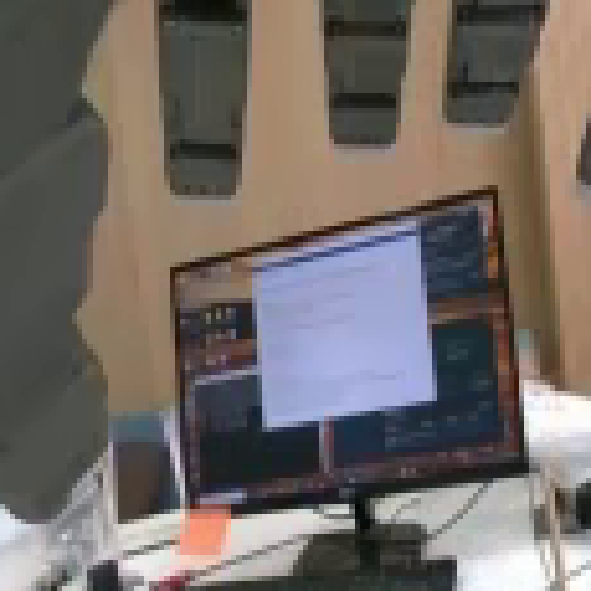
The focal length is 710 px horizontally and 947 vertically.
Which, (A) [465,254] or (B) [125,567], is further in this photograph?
(B) [125,567]

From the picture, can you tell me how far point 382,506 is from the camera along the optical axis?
4.188 feet

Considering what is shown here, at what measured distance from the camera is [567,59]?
99.53 inches

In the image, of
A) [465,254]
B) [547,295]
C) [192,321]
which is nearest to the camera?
[465,254]

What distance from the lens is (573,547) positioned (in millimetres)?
954

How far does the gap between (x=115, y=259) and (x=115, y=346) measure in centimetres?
27.3

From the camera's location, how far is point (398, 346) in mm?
1062

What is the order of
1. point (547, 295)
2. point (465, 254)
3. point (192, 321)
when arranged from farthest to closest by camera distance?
point (547, 295) > point (192, 321) > point (465, 254)

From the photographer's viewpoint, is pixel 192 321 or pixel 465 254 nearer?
pixel 465 254

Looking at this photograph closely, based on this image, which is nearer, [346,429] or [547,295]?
[346,429]

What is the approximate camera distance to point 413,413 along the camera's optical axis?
1.04m

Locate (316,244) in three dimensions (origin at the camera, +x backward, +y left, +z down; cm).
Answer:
(-111.8, -3.3, -6.0)

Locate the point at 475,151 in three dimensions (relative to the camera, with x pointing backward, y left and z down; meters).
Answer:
(-2.746, -0.699, -0.418)

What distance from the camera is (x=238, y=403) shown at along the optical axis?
1135 millimetres

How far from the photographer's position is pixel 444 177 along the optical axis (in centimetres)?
276.4

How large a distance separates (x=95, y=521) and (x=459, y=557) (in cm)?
62.5

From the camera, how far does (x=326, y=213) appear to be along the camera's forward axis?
283.5 cm

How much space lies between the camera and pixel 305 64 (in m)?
2.86

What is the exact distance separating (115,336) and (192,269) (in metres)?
1.86

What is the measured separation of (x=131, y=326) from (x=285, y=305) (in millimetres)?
1936

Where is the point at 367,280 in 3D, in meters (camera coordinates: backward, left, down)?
(-1.086, -0.111, -0.017)

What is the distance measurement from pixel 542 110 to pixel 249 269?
5.714 ft

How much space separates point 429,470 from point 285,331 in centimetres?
27.8
